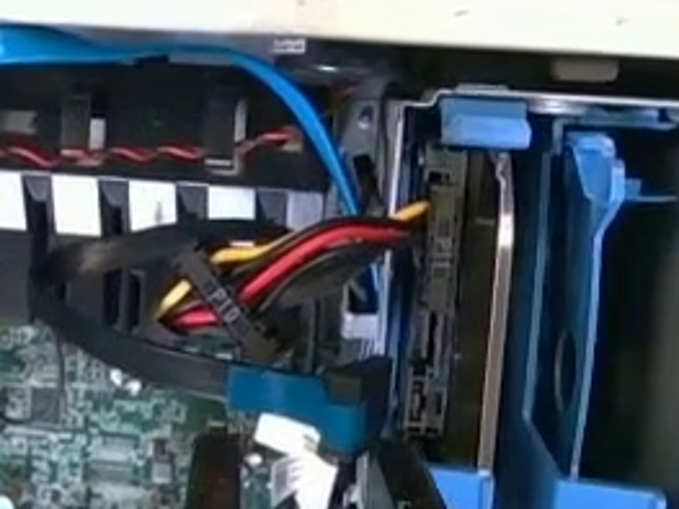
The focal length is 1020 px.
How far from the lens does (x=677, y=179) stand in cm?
23.7

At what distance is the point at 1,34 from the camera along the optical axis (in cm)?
19.2

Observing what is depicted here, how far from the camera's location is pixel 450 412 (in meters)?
0.214

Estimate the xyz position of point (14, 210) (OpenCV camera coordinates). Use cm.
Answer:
(-8.7, -1.2, 26.4)

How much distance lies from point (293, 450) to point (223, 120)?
102mm

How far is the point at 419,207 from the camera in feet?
0.649

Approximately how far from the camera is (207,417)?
0.355 meters

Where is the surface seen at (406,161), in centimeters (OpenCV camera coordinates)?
(1.3, -1.9, 20.9)

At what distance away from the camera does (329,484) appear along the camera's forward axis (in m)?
0.293

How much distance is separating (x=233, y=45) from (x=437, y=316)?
2.87 inches

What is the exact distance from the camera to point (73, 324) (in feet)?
0.632

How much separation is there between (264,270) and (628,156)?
0.344 feet

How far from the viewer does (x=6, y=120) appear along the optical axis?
0.841ft

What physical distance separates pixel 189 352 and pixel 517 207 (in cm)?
10.1

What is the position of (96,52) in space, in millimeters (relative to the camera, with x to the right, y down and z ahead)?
(-49, -41, 199)

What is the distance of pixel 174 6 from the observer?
0.599ft

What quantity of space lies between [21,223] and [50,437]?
0.118 m

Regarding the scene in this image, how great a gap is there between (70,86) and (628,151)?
13.4 cm
